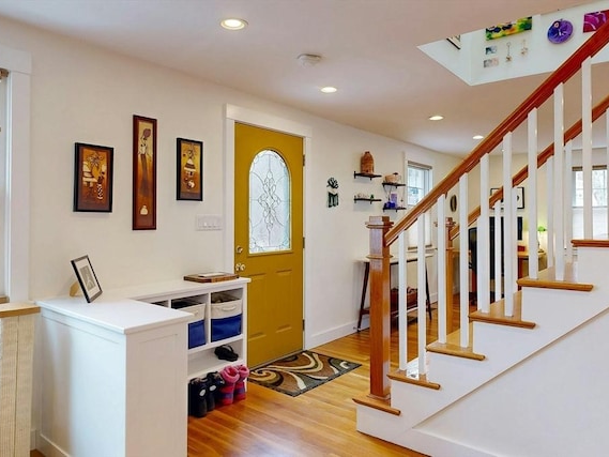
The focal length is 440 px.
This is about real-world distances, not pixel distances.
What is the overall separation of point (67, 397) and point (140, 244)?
3.33ft

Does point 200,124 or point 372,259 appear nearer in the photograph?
point 372,259

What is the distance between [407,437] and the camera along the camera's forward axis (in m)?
2.40

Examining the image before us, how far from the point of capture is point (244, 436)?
8.39 ft

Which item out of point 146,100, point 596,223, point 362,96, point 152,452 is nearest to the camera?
point 152,452

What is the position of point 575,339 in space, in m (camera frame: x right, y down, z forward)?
(1.18, 0.49, 1.92)

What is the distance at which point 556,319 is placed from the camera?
1.94m

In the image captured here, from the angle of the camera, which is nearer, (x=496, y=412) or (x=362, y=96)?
(x=496, y=412)

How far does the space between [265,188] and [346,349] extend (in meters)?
1.75

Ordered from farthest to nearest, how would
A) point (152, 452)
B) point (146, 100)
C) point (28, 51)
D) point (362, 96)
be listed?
point (362, 96), point (146, 100), point (28, 51), point (152, 452)

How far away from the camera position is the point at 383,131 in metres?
5.06

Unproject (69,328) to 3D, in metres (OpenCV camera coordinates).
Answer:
(-1.19, 0.50, 2.20)

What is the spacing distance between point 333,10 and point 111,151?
156 cm

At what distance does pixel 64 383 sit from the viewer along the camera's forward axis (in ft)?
7.30

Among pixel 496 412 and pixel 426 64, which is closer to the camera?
pixel 496 412

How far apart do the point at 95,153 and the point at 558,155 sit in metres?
2.47

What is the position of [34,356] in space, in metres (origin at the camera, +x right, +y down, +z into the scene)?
(-1.48, 0.70, 2.38)

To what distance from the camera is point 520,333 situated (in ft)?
6.64

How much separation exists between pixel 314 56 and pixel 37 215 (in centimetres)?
186

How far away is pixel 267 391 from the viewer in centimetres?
320

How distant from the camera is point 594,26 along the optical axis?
3061 millimetres

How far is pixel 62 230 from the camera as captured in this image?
8.21ft

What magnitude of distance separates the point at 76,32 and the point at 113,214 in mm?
1054
